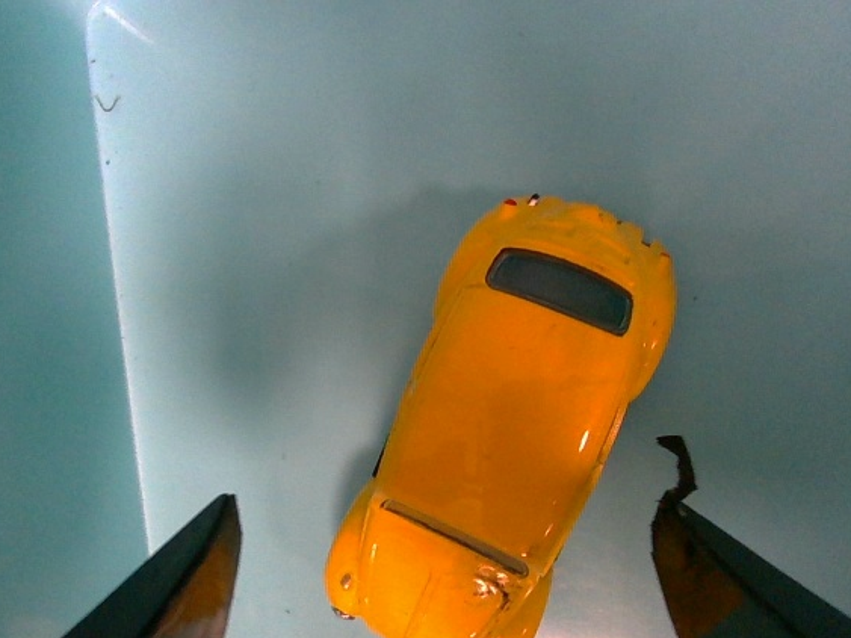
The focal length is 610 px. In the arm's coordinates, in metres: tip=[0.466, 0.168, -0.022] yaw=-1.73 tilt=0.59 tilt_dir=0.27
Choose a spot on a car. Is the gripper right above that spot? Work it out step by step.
Car: pixel (555, 303)
Where the gripper would land: (431, 498)
Offset right in the image ≈ 0.019 m
Offset up in the image ≈ 0.033 m
Image right, in the arm's axes = (cos(yaw), sin(yaw)) = (cos(-1.73), sin(-1.73)) = (-0.159, -0.987)
Image up, in the arm's axes = (-sin(yaw), cos(yaw)) = (0.987, -0.159)
Move = offset right × image right + offset up × image up = 0.019 × (-0.159, -0.987) + 0.033 × (0.987, -0.159) = (0.030, -0.024) m
Goal = tip + move = (0.466, 0.168) + (0.030, -0.024) = (0.496, 0.144) m
Distance to move = √(0.030² + (-0.024)²) = 0.038 m
Lined up (within 0.02 m)? 0.038 ≥ 0.02, so no
